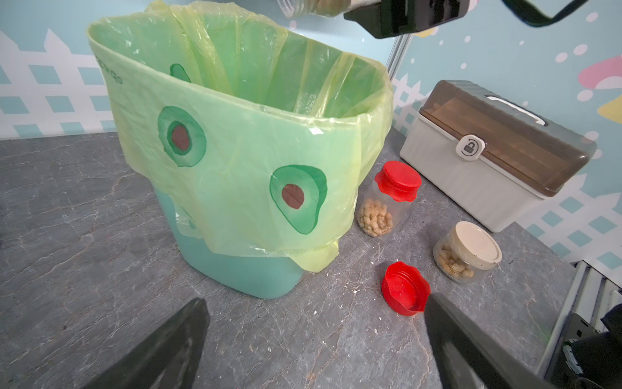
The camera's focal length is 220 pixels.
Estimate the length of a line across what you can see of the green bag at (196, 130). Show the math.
Real size ≈ 18.1 cm
Opposite edges: (108, 95), (357, 196)
Apparent size = √((357 - 108)² + (196 - 95)²) = 269 px
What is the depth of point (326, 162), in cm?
12.8
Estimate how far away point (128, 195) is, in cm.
35.9
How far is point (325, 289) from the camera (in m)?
0.328
